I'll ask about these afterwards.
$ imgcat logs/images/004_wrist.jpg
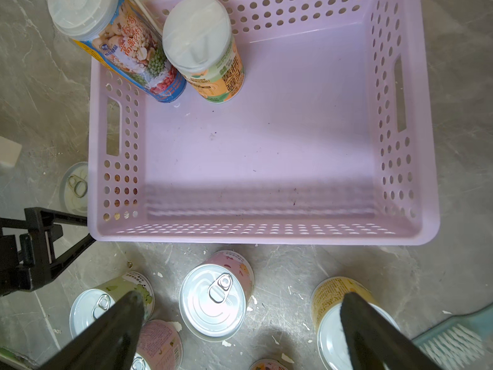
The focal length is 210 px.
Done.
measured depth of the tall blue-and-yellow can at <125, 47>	21.5cm.
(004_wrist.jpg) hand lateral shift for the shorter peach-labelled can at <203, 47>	Left by 3.6cm.
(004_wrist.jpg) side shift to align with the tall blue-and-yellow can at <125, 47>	Left by 11.6cm.
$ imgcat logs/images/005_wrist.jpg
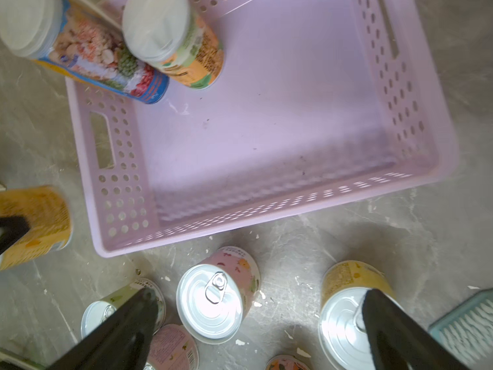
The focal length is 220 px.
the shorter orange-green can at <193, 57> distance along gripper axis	20.2cm.
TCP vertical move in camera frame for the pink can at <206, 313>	Down.
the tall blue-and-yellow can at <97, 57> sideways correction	Left by 16.3cm.
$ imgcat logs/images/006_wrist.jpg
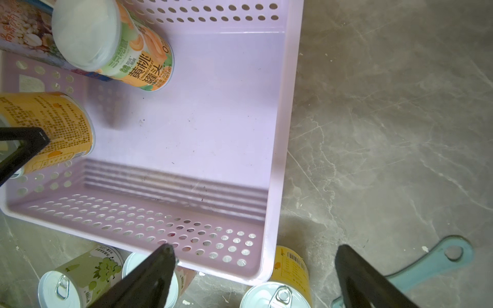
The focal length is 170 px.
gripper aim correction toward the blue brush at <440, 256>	Right by 21.0cm, down by 9.3cm.
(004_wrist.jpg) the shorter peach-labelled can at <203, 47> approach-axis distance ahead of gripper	19.1cm.
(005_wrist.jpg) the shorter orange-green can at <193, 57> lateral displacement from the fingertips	Left by 6.8cm.
